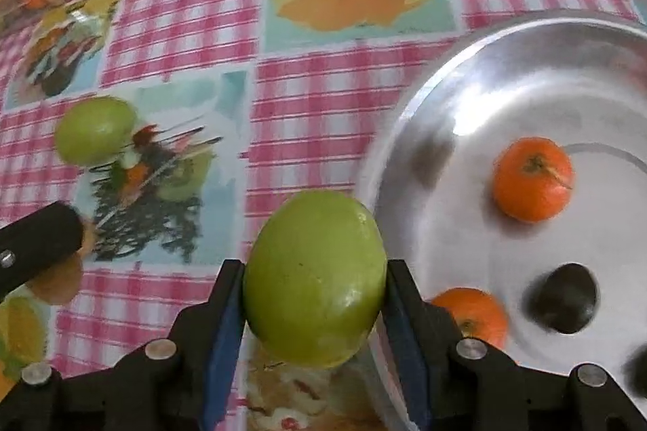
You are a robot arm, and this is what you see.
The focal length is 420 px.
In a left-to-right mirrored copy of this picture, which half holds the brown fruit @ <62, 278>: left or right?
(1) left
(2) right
(2) right
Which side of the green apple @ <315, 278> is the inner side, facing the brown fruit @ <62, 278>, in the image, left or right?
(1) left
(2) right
(1) left
